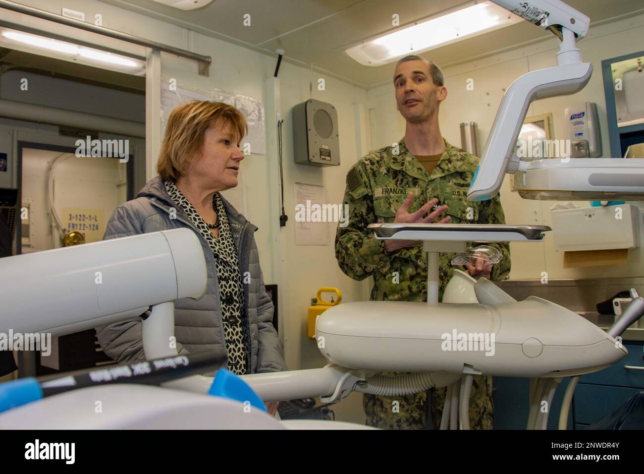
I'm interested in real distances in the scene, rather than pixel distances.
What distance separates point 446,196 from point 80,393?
149cm

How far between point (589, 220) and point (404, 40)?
1449 millimetres

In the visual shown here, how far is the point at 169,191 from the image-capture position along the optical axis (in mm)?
1441

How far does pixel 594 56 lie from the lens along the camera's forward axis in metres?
2.90

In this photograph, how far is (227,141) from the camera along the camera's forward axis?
1.60 metres

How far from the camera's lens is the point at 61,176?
3.97 m

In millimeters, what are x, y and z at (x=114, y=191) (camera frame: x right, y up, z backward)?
(-1827, 398, -4230)

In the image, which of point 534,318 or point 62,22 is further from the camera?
point 62,22

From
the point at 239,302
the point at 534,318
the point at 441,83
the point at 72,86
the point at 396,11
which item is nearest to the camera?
the point at 534,318

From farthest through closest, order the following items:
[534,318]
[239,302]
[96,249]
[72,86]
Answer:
[72,86] > [239,302] > [534,318] > [96,249]

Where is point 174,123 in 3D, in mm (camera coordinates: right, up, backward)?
(-485, 374, -1584)

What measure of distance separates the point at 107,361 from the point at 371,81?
9.45 feet

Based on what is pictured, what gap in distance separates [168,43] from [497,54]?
83.0 inches

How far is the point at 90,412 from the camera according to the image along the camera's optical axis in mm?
249

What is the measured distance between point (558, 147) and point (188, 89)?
2.22 meters

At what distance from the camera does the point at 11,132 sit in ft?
11.8

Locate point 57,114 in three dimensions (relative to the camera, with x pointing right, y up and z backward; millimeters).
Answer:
(-1960, 909, -3568)

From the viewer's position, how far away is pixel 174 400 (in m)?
0.26

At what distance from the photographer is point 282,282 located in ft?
9.87

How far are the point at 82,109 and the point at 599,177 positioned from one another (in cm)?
400

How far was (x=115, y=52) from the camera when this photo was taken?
7.68ft

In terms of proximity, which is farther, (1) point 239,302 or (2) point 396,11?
(2) point 396,11

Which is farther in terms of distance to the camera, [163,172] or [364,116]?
[364,116]
